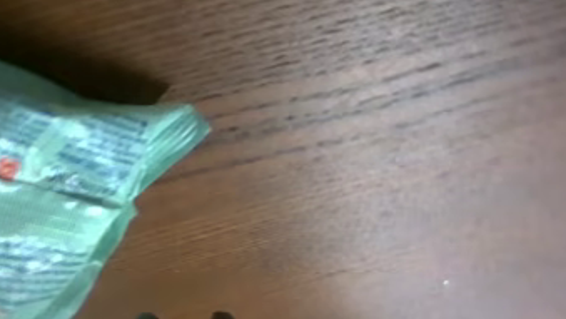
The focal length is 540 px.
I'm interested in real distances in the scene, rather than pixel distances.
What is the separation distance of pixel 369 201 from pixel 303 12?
8.4cm

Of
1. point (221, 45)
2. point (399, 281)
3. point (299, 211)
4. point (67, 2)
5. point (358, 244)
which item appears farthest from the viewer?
point (399, 281)

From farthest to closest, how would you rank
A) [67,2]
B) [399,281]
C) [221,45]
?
[399,281] > [221,45] > [67,2]

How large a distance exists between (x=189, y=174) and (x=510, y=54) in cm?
10.5

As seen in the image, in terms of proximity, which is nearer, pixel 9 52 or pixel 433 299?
pixel 9 52

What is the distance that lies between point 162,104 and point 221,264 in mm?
78

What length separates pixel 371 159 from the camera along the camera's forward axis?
191 millimetres

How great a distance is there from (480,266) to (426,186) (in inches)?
2.73

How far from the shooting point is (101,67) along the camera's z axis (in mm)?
136

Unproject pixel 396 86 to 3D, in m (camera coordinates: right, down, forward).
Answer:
(0.033, -0.022, 0.173)

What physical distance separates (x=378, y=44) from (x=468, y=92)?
0.04m

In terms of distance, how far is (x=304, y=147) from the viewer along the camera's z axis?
0.584 ft

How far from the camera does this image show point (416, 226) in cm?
22.4

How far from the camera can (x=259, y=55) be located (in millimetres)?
150

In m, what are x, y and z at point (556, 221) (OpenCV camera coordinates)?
(0.112, 0.026, 0.252)

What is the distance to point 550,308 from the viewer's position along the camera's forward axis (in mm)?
306

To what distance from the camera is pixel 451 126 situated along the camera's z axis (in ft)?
0.63

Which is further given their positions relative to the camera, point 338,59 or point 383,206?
point 383,206

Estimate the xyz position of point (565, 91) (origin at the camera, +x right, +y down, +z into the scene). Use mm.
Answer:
(91, -23, 199)

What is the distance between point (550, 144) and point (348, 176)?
0.253 feet

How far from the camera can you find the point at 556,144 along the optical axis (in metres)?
0.22

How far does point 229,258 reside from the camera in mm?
203

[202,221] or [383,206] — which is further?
[383,206]
